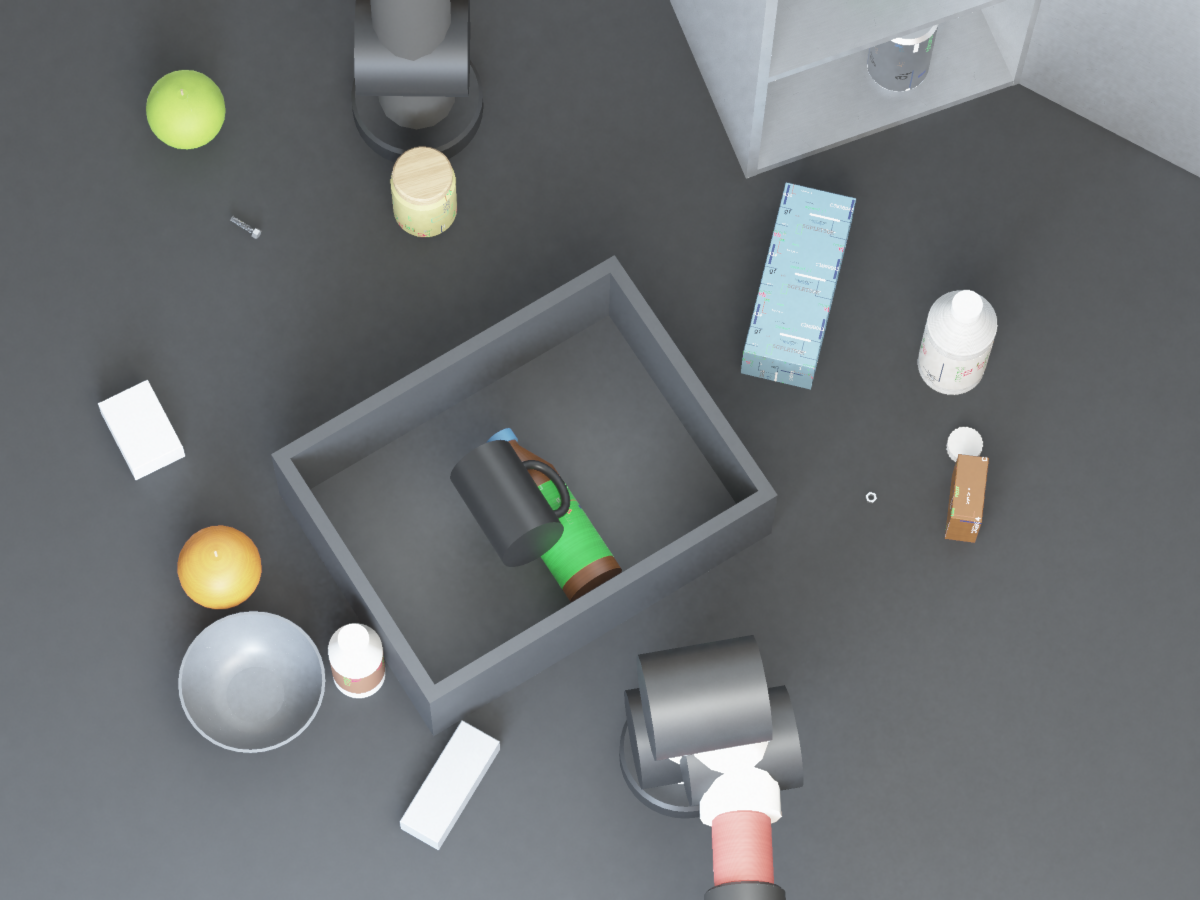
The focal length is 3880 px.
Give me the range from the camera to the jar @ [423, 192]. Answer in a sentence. Its depth is about 3.94 m.
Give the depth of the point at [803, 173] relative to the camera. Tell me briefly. Looks like 4.05 m.
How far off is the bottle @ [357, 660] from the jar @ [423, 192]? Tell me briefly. Straight line: 0.50 m.
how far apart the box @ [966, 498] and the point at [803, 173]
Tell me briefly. roughly 0.42 m
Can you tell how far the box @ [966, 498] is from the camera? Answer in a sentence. The camera is 3.86 m from the box @ [966, 498].
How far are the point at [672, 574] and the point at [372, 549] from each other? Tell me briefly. Straight line: 0.31 m.
